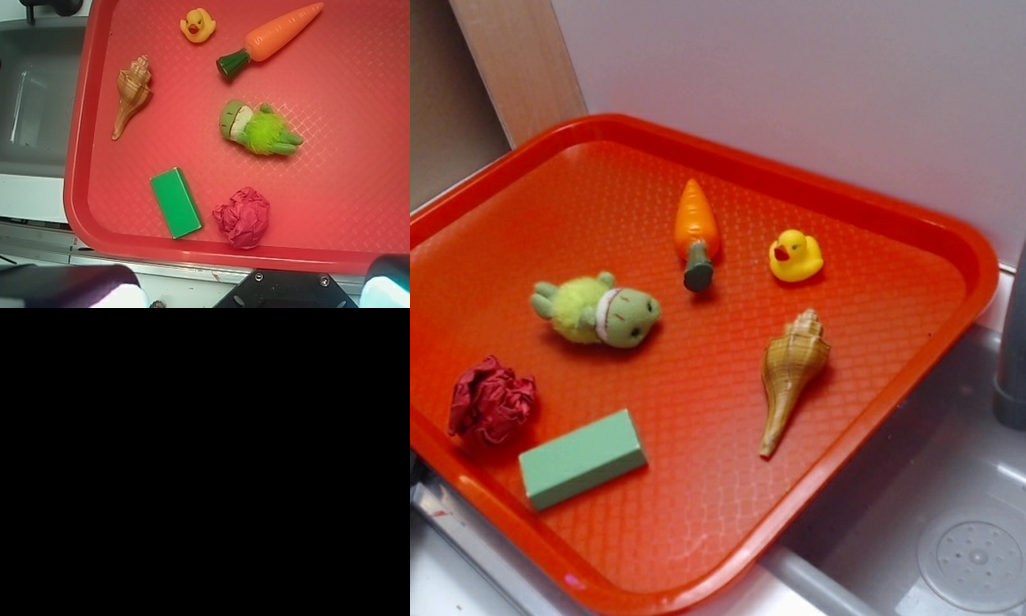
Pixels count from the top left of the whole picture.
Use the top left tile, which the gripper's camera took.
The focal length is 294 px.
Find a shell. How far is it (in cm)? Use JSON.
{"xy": [131, 96], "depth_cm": 27.7}
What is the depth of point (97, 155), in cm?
29.6
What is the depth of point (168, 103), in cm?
29.7
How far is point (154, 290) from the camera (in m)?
0.28
